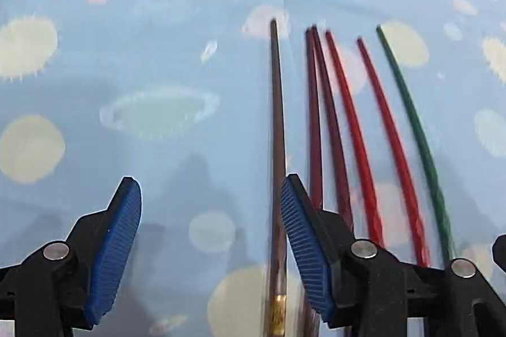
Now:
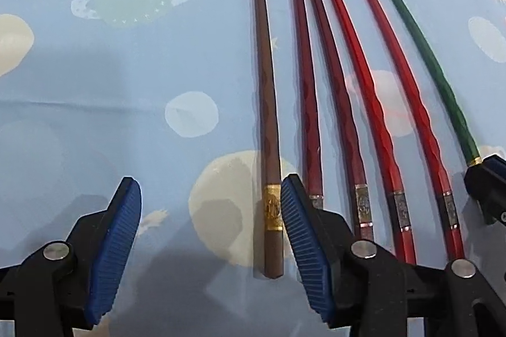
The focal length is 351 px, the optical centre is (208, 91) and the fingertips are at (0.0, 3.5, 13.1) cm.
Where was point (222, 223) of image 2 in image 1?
[235, 328]
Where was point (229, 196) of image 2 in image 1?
[241, 305]
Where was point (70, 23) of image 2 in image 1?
[98, 132]
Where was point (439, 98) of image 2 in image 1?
[433, 208]
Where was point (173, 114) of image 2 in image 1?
[195, 232]
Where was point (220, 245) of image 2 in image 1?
out of view
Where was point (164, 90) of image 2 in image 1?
[187, 208]
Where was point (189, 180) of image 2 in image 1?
[208, 289]
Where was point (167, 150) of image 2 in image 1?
[188, 262]
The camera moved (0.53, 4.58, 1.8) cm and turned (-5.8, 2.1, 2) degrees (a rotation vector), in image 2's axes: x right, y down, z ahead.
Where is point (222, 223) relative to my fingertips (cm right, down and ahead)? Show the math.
Same point in image 1: (235, 328)
Lens distortion: too large to triangulate
Depth by eye ≈ 13.7 cm
Right of the camera ≈ 0.6 cm
Down from the camera ≈ 5.5 cm
From the fingertips = (right, down, depth) − fingertips = (0.6, 5.5, 13.7) − (0.0, 3.5, 13.1) = (0.6, 2.0, 0.6) cm
Between the fingers? no
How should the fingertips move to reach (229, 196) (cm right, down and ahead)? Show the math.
Same point in image 1: (241, 305)
Lens distortion: too large to triangulate
Depth by eye ≈ 14.3 cm
Right of the camera ≈ 0.9 cm
Down from the camera ≈ 4.5 cm
From the fingertips = (right, down, depth) − fingertips = (0.9, 4.5, 14.3) − (0.0, 3.5, 13.1) = (0.9, 1.0, 1.2) cm
Between the fingers? maybe
